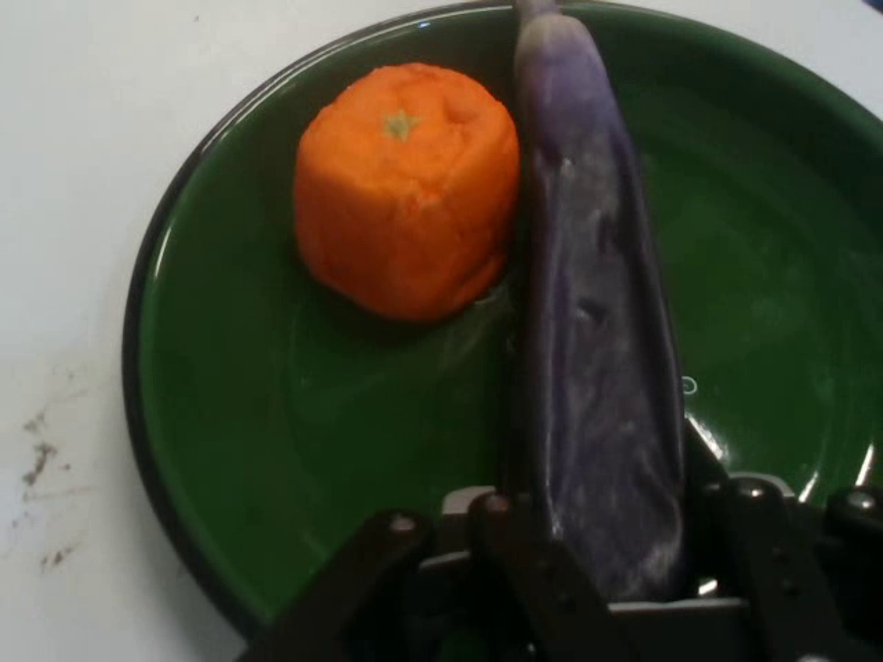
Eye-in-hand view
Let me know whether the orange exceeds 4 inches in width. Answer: no
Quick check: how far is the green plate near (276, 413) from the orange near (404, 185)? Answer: roughly 2.8 inches
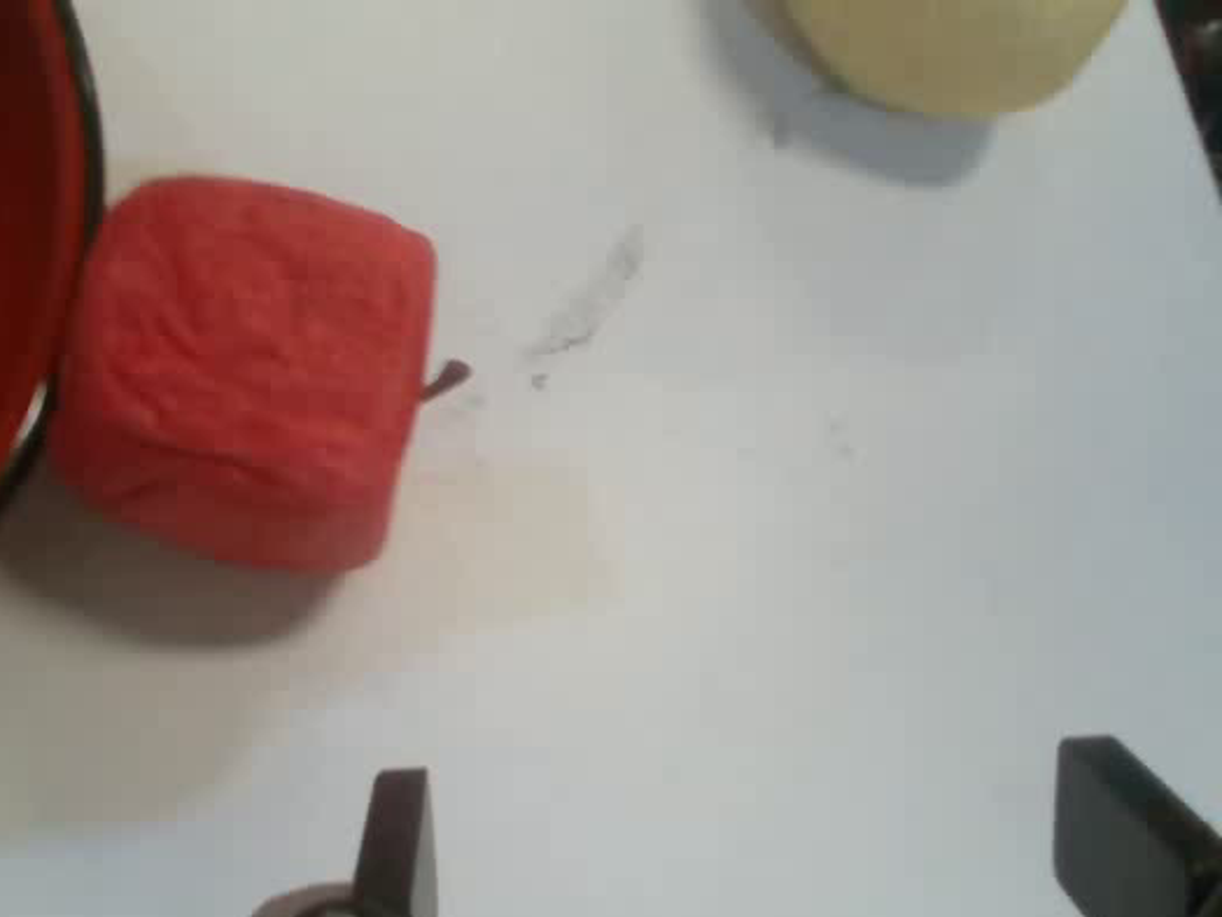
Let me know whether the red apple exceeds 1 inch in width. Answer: yes
